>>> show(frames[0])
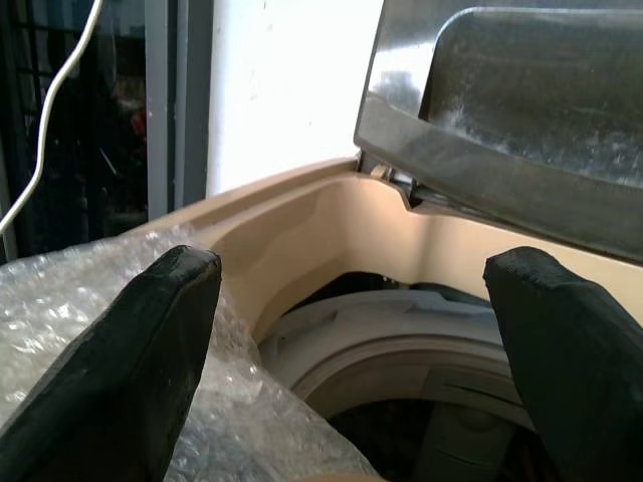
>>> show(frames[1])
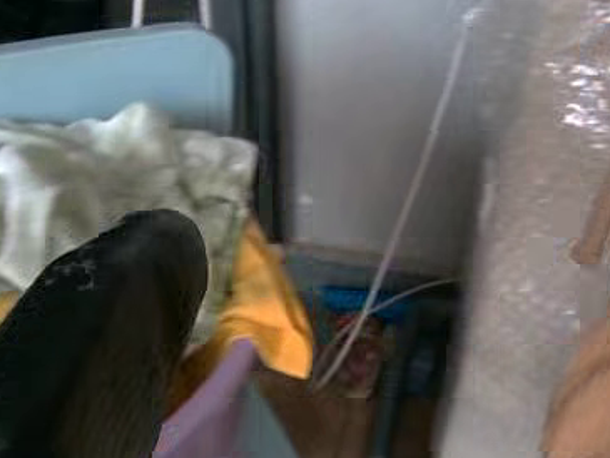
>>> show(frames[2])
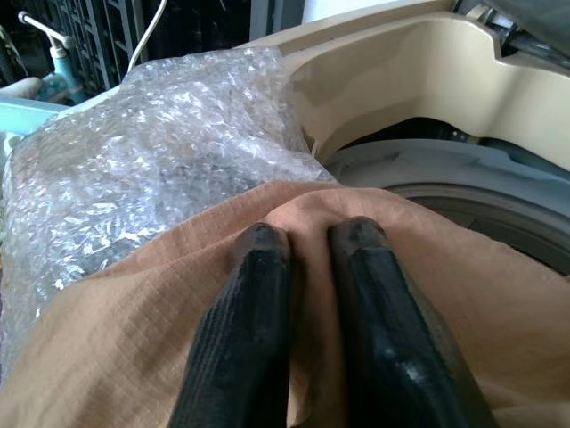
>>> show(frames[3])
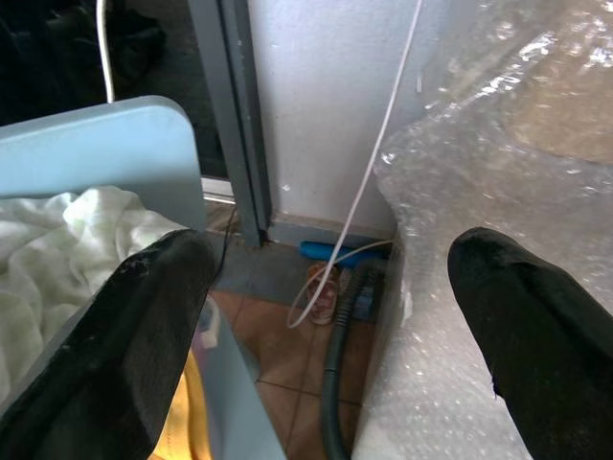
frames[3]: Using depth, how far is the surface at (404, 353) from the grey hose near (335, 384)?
61.8 cm
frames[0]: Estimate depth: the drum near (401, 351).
38.0 cm
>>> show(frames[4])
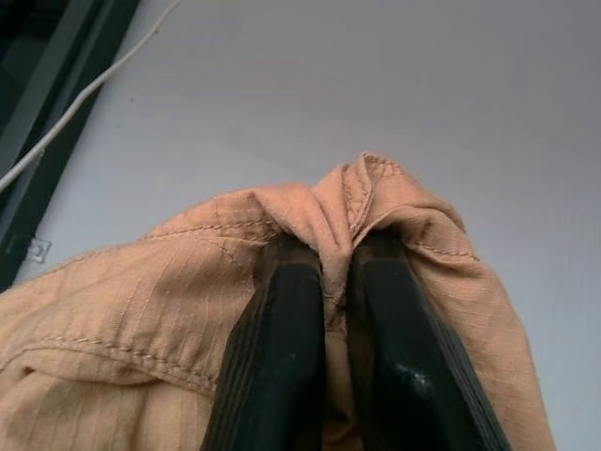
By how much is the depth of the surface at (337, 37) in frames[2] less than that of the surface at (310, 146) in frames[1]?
72.3 cm
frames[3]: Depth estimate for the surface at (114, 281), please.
7.0 cm
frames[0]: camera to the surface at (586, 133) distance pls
31.8 cm
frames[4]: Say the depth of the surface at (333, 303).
8.1 cm
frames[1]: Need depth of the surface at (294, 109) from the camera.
96.6 cm
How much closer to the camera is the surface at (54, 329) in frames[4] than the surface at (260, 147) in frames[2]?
7.4 cm
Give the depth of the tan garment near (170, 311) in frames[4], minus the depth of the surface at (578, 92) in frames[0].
-23.9 cm
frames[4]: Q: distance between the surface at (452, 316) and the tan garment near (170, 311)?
6.2 cm
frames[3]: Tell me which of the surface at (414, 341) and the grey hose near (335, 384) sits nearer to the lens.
The surface at (414, 341)
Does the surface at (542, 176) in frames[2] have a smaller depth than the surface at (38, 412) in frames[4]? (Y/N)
N
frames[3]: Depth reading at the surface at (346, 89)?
72.7 cm
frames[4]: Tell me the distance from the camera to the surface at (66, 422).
7.0 cm
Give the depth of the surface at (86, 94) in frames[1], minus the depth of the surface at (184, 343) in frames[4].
46.3 cm
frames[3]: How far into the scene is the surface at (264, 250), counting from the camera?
101.4 cm
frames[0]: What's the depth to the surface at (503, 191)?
34.1 cm
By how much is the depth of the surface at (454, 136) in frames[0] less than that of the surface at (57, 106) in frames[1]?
17.7 cm
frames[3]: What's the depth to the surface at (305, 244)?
96.6 cm
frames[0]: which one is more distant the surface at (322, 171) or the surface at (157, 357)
The surface at (322, 171)
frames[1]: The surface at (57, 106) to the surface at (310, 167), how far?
52.4 cm
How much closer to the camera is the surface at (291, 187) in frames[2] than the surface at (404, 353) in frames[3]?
14.4 cm
